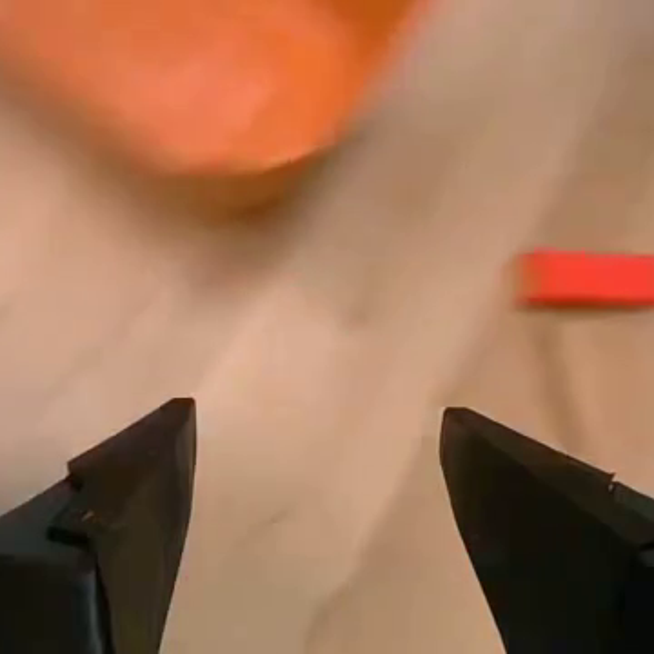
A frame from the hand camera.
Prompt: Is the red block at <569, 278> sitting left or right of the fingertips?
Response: Right

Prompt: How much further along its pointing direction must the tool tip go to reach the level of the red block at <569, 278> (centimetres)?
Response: 17.0 centimetres

